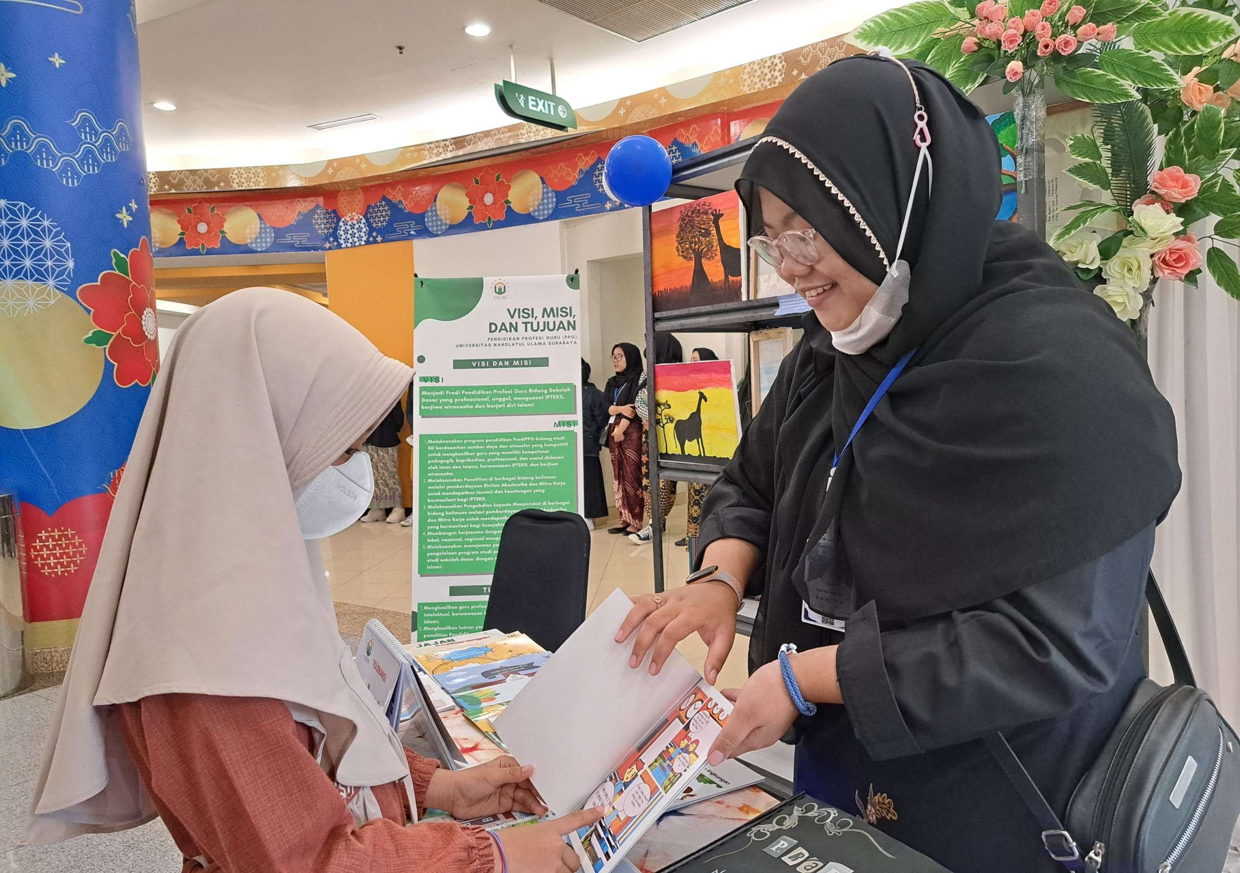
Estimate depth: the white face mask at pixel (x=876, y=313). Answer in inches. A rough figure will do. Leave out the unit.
38
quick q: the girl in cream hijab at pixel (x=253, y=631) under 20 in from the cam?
no
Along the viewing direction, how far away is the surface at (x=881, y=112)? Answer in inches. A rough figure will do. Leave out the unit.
37
